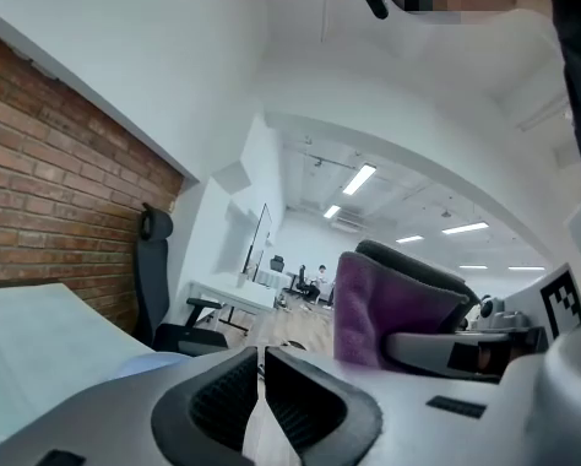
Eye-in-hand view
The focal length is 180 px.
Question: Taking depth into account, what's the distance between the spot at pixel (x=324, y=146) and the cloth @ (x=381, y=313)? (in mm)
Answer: 3245

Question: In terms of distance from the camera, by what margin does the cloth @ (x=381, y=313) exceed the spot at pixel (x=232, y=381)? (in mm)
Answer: 77

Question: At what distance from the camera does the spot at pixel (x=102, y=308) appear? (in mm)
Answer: 591

